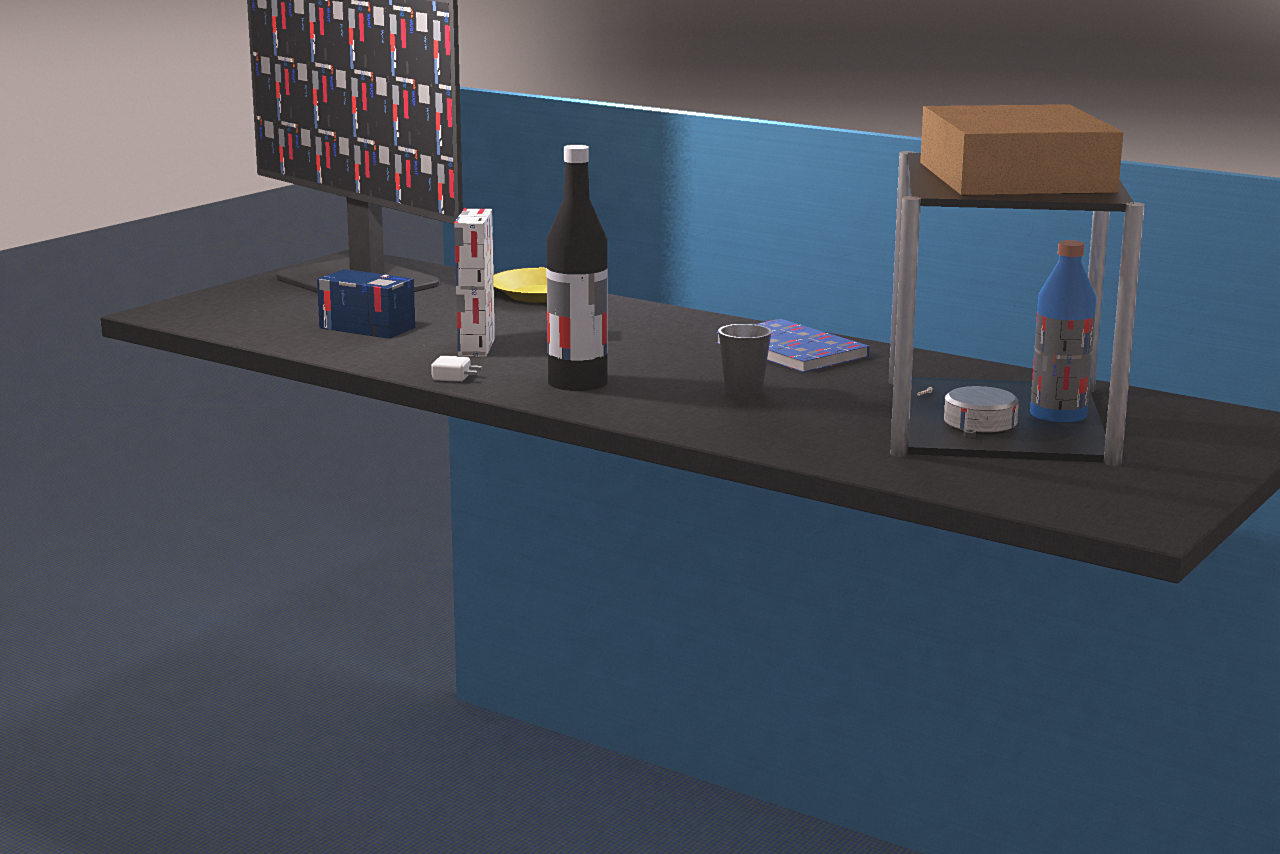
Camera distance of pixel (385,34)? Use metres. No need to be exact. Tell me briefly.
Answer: Around 2.7 m.
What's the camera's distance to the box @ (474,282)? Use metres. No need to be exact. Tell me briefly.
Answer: Looks like 2.5 m.
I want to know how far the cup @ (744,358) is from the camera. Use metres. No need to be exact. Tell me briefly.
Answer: Looks like 2.4 m.
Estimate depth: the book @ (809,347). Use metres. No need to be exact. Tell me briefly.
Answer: About 2.5 m from the camera.
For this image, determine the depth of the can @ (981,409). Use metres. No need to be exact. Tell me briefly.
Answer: It's about 2.2 m away.
